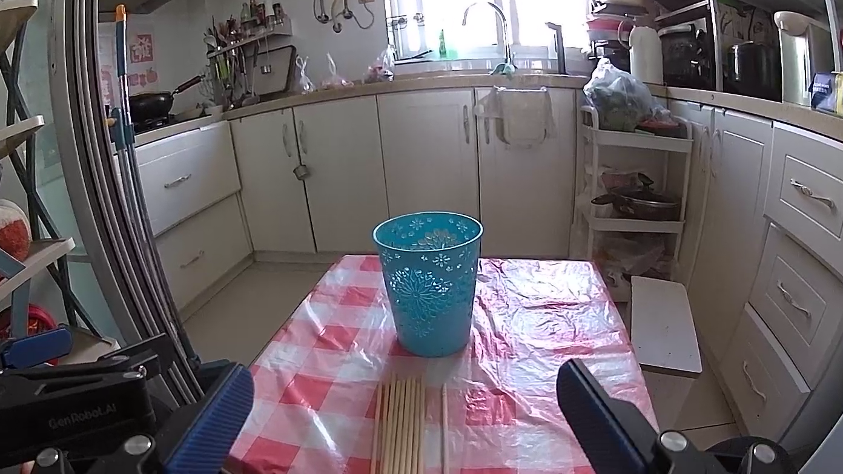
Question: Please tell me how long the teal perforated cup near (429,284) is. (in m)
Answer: 0.194 m

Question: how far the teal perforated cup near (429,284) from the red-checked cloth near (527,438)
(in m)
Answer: 0.200 m

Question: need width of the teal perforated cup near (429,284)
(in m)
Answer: 0.112 m

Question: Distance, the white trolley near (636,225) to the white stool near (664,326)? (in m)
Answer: 0.466 m

